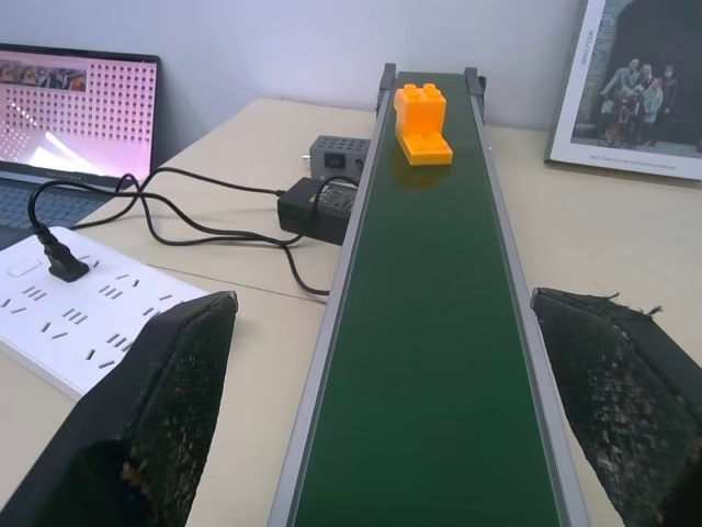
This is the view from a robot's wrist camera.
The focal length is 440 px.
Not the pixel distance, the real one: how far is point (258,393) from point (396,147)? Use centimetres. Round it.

22 cm

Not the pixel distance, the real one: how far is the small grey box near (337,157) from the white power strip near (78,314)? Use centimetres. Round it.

27 cm

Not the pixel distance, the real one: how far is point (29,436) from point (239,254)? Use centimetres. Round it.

19 cm

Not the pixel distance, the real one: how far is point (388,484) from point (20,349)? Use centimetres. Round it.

23 cm

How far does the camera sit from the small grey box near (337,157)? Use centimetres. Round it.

Approximately 44 cm.

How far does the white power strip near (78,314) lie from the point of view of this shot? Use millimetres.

Close to 268 mm.

